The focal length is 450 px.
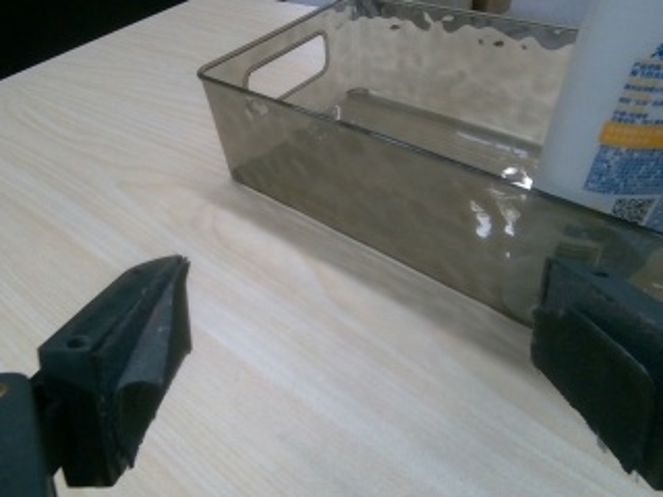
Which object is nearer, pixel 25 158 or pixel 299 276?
pixel 299 276

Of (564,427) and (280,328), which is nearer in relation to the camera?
(564,427)

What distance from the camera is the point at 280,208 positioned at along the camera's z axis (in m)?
0.288

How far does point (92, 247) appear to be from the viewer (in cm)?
27.7

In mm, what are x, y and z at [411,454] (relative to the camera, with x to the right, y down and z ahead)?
(31, 81, 178)

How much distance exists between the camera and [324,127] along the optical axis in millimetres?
214

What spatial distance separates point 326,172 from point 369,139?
0.042 meters

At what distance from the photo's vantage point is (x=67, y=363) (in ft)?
0.202

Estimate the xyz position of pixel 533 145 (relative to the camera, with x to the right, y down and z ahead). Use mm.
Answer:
(139, -71, 314)

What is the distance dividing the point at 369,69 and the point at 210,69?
0.152 m

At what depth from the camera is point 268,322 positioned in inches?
8.95

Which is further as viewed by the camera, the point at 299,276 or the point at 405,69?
the point at 405,69

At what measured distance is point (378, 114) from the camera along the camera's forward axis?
1.165 feet

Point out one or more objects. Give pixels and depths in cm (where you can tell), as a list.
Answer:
- clear bin [378, 177]
- white bottle [651, 114]: 13.1 cm

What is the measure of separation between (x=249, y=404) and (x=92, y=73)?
431 mm

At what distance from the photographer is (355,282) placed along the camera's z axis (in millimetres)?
241

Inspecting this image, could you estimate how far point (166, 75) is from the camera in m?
0.445

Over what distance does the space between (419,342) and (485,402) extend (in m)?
0.038
